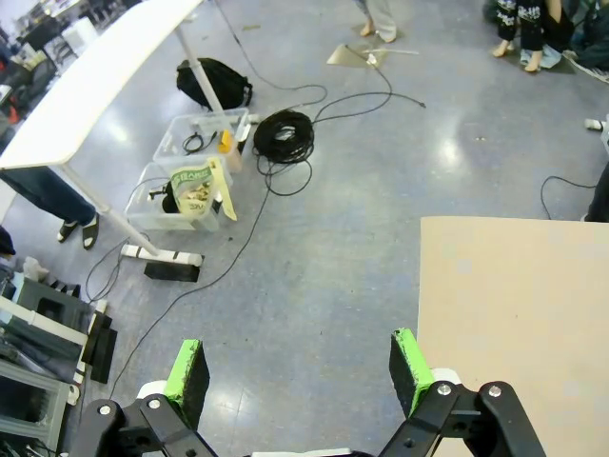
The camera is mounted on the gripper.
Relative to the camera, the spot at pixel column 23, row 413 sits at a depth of 1.269 m.
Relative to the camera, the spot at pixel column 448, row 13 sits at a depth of 2.410 m.
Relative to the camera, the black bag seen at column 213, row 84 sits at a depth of 2.103 m.
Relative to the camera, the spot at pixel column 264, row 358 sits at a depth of 1.413 m.
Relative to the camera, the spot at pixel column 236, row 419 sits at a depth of 1.300 m.
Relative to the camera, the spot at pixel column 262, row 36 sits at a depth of 2.848 m.
